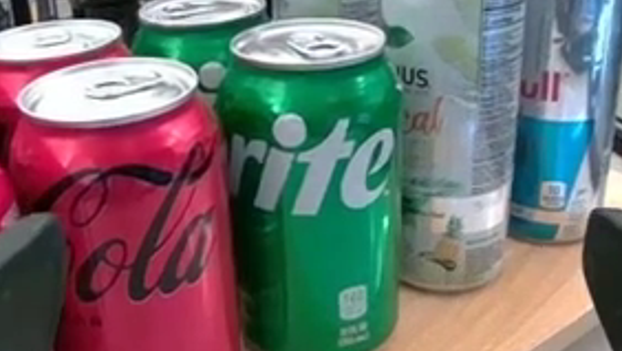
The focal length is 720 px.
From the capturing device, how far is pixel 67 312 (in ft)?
0.723

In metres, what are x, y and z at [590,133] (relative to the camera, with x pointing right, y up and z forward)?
(0.127, 0.020, 0.335)

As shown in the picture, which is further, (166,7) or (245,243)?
(166,7)

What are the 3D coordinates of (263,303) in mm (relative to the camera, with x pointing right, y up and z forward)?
(-19, -49, 276)

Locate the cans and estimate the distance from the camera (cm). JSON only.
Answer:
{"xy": [314, 190], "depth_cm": 24.5}

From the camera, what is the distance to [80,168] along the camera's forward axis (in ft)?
0.644

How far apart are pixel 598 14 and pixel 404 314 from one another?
152 millimetres

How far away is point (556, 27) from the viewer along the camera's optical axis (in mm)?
312

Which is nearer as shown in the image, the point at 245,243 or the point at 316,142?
the point at 316,142

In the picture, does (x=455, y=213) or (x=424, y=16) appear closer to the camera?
(x=424, y=16)

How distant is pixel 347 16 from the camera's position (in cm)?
28.8

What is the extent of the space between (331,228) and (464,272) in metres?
0.093

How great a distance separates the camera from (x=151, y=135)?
0.199 m

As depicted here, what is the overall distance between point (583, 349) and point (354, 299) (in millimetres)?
138

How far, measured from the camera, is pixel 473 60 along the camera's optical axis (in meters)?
0.276

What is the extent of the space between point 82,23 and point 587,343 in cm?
27.0

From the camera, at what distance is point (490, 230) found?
31.8 cm

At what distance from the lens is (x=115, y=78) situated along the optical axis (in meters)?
0.218
